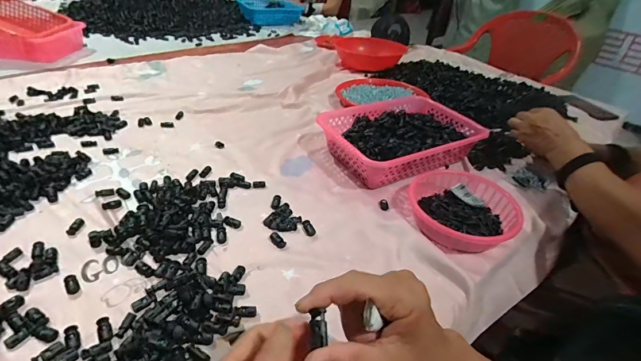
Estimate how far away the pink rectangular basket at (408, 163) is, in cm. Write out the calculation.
Opposite edges: (333, 157), (487, 129)
True span ~ 33.8 cm
Span in the image = sqrt((487 - 333)**2 + (157 - 129)**2) = 157 px
Focal length ~ 340 px
Depth = focal length * true span / span in the image = 340 * 33.8 / 157 = 73.2 cm
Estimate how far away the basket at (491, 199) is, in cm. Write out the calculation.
Opposite edges: (408, 200), (523, 223)
True span ~ 19.4 cm
Span in the image = sqrt((523 - 408)**2 + (223 - 200)**2) = 117 px
Depth = focal length * true span / span in the image = 340 * 19.4 / 117 = 56.4 cm
